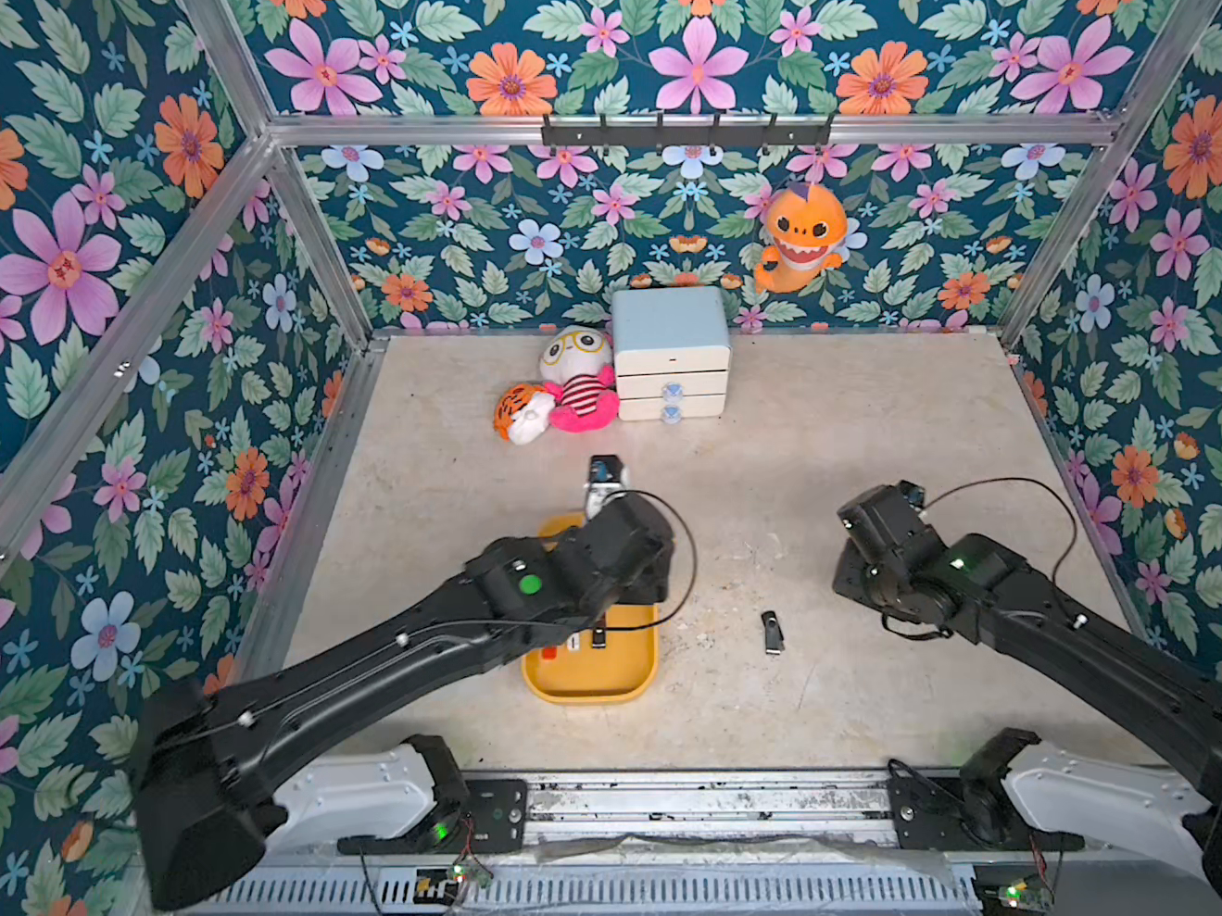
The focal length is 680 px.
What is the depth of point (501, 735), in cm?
81.7
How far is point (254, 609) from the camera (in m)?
0.96
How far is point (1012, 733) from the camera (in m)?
0.69
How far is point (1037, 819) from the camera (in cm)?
61.9
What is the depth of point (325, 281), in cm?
115.1
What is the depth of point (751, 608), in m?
0.91
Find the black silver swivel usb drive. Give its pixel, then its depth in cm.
(774, 634), 88.0 cm
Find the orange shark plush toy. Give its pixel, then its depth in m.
(809, 232), 0.988 m
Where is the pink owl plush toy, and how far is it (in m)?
(582, 395), 1.062 m
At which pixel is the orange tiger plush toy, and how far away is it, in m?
(522, 410), 1.036 m
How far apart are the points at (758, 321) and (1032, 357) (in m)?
0.49
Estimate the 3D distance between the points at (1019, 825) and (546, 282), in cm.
97.1
